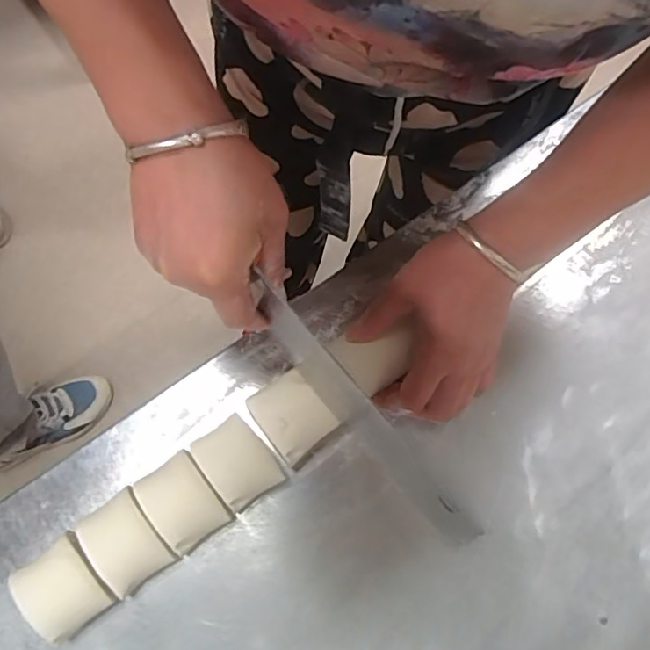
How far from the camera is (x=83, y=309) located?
45.20 inches

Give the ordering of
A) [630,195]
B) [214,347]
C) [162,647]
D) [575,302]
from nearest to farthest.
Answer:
[630,195] < [162,647] < [575,302] < [214,347]

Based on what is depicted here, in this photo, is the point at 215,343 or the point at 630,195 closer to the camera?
the point at 630,195

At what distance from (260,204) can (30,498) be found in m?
0.261

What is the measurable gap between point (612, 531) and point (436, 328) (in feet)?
0.643

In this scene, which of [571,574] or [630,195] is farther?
[571,574]

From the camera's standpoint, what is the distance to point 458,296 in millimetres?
334

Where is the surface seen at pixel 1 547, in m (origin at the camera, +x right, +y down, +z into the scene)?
(-0.212, 0.146, 0.364)

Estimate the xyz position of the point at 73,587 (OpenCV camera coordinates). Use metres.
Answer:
(-0.150, 0.156, 0.331)

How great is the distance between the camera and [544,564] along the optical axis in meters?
0.372

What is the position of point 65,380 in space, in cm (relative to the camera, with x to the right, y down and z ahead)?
(-50.7, 10.9, 108.6)

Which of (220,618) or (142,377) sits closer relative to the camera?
(220,618)

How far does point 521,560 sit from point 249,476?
0.190 metres

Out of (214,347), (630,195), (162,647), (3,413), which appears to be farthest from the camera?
(214,347)

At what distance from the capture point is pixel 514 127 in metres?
0.498

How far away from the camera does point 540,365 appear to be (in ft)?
1.365

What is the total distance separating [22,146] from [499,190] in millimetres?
1173

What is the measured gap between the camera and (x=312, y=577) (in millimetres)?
367

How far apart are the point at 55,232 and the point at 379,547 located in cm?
106.4

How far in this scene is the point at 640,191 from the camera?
1.006 ft

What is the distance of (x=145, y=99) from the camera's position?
0.262m

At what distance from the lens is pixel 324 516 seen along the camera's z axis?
0.378 m

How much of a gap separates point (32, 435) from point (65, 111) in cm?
76.0
